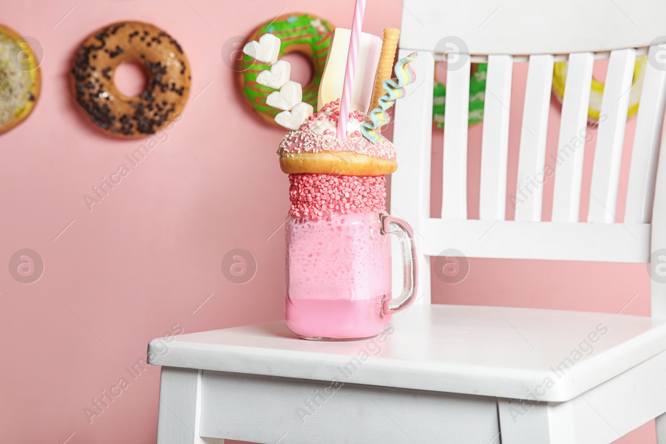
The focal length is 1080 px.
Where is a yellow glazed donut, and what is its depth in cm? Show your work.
Pixel: (600, 88)
Edge pixels: (552, 88), (640, 89)
Apparent span = sqrt((640 - 552)**2 + (89 - 88)**2) = 88 px
Real span ~ 8.1 cm
Distance = focal length * real span / apparent span = 1080 * 8.1 / 88 = 99.4 cm
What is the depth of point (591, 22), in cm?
83.7
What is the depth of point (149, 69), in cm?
108.4
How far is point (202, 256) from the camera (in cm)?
109.8
